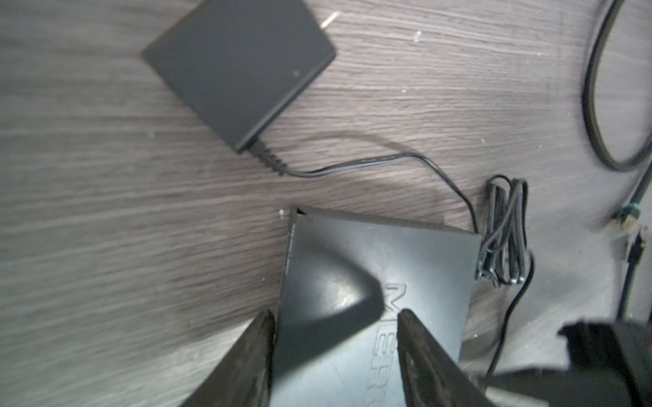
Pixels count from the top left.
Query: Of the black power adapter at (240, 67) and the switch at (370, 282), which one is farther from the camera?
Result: switch
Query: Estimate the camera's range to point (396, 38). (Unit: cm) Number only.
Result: 11.8
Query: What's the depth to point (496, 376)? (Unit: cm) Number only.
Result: 13.6
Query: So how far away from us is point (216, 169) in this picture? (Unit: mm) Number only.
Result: 92
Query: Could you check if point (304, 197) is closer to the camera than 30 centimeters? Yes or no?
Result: Yes
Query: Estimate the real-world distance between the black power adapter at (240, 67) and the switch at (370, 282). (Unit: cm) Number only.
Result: 8.7
